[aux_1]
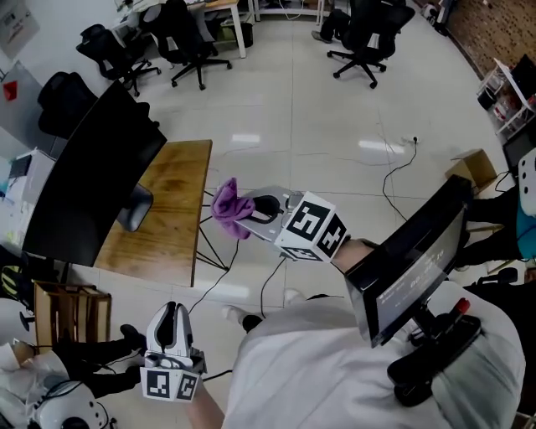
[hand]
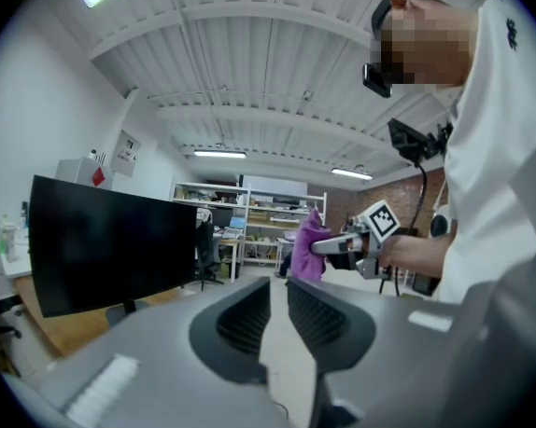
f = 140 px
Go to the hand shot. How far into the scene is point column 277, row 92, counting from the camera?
Approx. 153 cm.
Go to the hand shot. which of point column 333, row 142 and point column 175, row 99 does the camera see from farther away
Point column 333, row 142.
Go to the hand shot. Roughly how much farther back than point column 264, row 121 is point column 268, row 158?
Approx. 151 cm.
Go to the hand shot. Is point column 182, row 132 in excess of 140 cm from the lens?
Yes.
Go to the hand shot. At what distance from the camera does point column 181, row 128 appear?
Approx. 241 cm.
